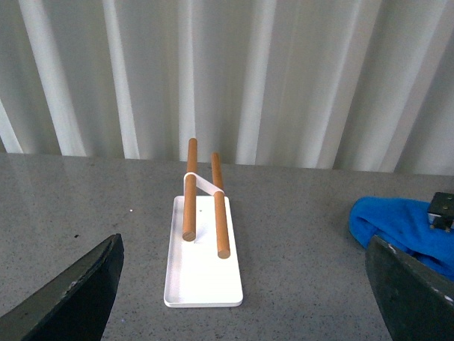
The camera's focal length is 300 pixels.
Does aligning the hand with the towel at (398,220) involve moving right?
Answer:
Yes.
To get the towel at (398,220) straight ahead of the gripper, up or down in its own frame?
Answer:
For pointing at the towel at (398,220), the required vertical shift in gripper coordinates is down.
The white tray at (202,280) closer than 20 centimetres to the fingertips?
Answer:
No.
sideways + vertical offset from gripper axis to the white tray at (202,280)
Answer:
To line the gripper up with the white tray at (202,280) in its own frame, it should move 2.6 centimetres left and 25.9 centimetres down.
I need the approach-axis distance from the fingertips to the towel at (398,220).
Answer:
Along where the gripper points, the separation between its tips and the towel at (398,220) is 28.5 centimetres.
